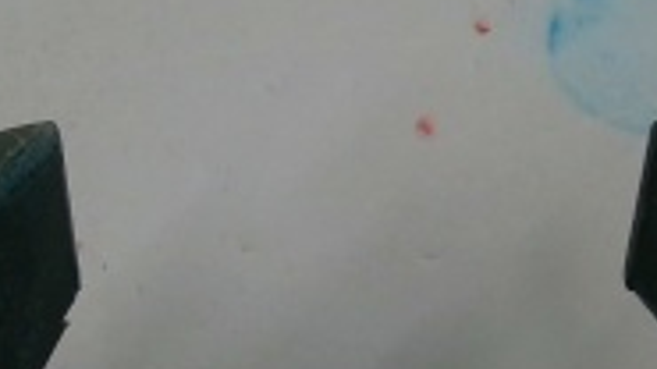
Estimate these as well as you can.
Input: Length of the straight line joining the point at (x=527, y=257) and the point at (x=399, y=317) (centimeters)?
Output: 2.7 centimeters
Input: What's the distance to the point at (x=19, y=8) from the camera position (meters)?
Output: 0.202 meters
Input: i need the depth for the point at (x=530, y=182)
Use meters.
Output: 0.153 meters
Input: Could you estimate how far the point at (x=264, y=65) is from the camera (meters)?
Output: 0.179 meters
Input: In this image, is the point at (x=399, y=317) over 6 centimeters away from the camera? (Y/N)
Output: Y
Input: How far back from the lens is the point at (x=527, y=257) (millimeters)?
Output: 144 millimeters
